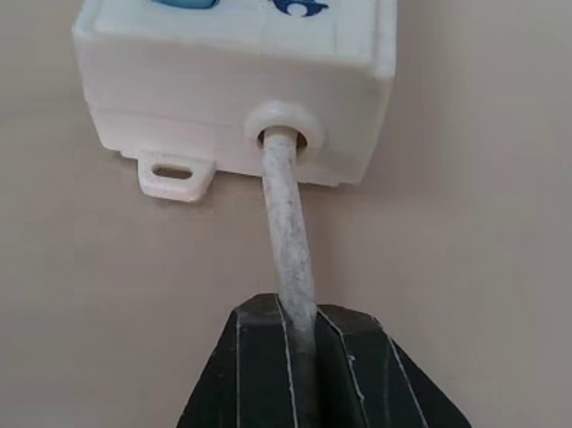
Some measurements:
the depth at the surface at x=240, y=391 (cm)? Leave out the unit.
6.5
